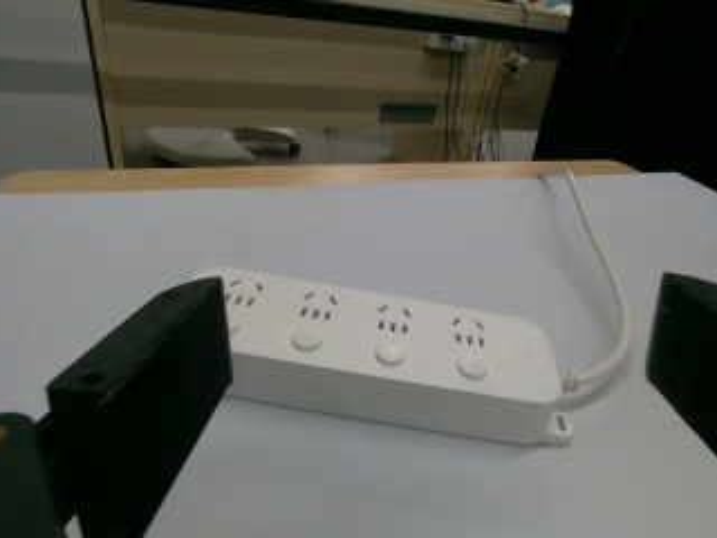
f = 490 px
From the viewpoint of this photo, the spot at pixel (361, 509) is 0.20 metres away.
The depth of the spot at pixel (296, 34) is 1.35 metres.
The spot at pixel (146, 28) and the spot at pixel (296, 34) are 0.38 metres apart.
The depth of the spot at pixel (180, 200) is 0.41 metres.
